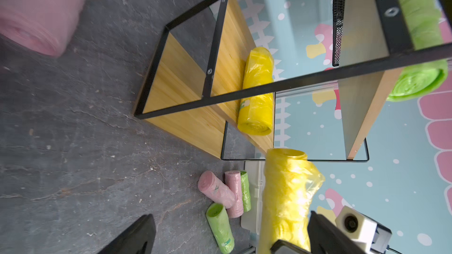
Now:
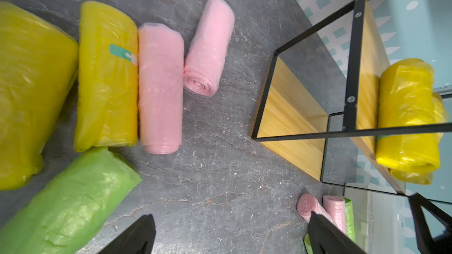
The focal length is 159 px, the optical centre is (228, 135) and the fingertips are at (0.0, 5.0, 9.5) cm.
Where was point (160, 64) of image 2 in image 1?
out of view
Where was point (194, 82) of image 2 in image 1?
[17, 31]
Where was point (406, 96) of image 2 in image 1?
[254, 75]
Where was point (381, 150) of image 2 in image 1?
[239, 118]
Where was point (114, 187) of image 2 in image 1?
out of view
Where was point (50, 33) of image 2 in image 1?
out of view
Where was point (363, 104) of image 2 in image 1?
[223, 79]
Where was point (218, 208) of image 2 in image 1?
[84, 199]
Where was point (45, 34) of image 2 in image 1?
out of view
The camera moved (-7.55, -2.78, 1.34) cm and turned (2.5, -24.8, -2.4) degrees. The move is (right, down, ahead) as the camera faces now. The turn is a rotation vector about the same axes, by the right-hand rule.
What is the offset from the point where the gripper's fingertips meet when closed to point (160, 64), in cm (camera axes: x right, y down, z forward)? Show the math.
Match in image 1: out of view, so can't triangulate
Depth: about 18.3 cm
Right of the camera: about -7.9 cm
Down from the camera: about -7.7 cm
Offset = (right, down, depth) - fingertips = (-7.9, -7.7, 18.3) - (0.0, 5.0, 9.5) = (-7.9, -12.7, 8.8) cm
Is that point where the fingertips would close? no
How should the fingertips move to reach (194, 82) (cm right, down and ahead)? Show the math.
Match in image 1: (17, 31)
Lens distortion: small
Corrected for the turn = (17, 31) rotated by (-2.5, 24.8, 2.4) degrees = (147, 66)
Disparity in x = 147 - 194 = -47 px
Pixels from centre = 147 - 228 = -81 px
Depth = (focal length * move right - pixels from centre * move ahead) / disparity = (159 * (-7.55) - (-81) * 1.34) / (-47) = (-1200.45 - (-108.54)) / (-47) = -1091.91 / (-47) = 23.2 cm
Right of the camera: about -5.1 cm
Down from the camera: about -7.2 cm
Offset = (right, down, depth) - fingertips = (-5.1, -7.2, 23.2) - (0.0, 5.0, 9.5) = (-5.1, -12.2, 13.7) cm
Is that point where the fingertips would close? no
